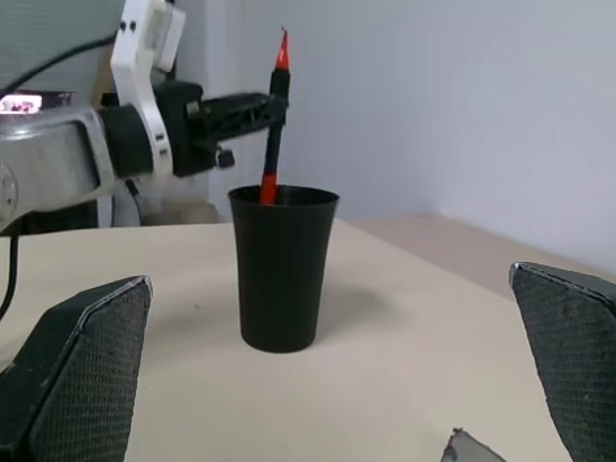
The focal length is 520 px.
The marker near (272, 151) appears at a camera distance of 15 inches.
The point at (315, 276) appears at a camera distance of 15 inches.
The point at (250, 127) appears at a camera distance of 15 inches.
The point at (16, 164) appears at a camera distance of 11 inches.
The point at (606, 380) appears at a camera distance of 3 inches.
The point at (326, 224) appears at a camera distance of 14 inches.
